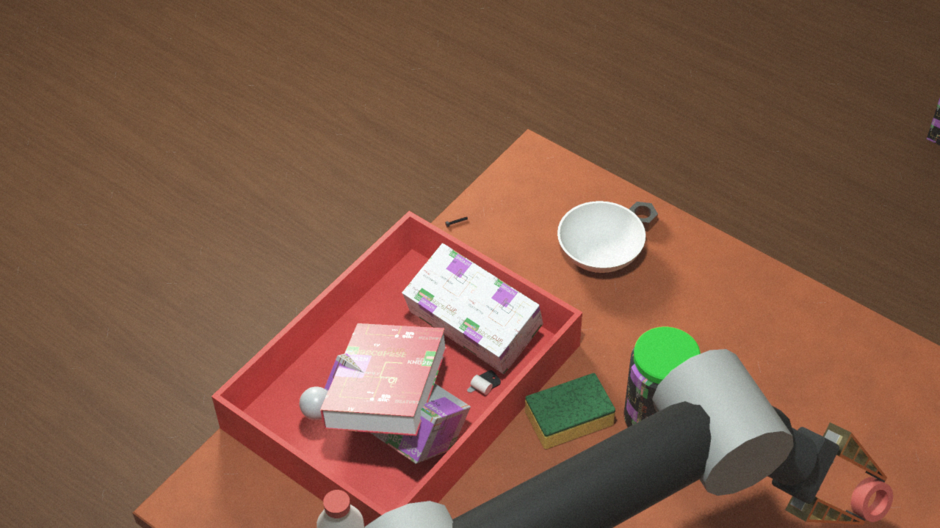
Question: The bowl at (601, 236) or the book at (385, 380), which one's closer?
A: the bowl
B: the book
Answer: B

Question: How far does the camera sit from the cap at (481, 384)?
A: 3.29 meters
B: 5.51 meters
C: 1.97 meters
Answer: C

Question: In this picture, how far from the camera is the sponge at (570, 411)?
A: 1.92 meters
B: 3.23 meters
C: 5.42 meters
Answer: A

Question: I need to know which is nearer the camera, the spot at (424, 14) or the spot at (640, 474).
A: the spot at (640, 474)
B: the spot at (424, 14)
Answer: A

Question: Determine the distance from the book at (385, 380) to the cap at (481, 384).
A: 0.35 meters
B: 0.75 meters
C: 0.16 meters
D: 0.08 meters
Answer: C

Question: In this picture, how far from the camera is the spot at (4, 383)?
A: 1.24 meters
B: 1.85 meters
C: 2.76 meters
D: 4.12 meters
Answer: C

